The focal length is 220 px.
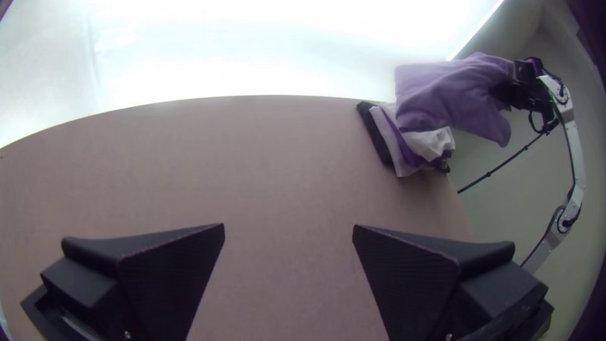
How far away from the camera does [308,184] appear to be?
0.36 meters

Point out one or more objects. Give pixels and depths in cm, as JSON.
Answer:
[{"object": "shirt", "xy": [447, 94], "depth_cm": 29.0}]

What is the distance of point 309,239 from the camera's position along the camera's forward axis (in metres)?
0.31

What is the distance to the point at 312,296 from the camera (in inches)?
10.54

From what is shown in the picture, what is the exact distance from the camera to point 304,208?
0.33m

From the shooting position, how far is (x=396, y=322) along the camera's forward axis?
6.1 cm

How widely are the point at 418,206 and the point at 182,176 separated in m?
0.49

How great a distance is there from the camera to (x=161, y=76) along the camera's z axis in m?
0.39

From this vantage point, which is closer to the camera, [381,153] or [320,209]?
[320,209]

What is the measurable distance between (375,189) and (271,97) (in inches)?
11.12

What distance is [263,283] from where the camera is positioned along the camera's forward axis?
0.26m

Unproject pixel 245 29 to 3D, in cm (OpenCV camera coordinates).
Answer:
(-8.9, -30.7, 38.0)

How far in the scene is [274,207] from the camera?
314 mm

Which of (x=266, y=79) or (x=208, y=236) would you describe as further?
(x=266, y=79)

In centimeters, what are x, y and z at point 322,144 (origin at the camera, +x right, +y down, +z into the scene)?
(6.6, -5.7, 41.2)

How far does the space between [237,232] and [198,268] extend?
0.20 meters

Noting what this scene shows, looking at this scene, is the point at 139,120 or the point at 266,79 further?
the point at 266,79

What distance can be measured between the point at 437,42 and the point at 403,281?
92.5cm
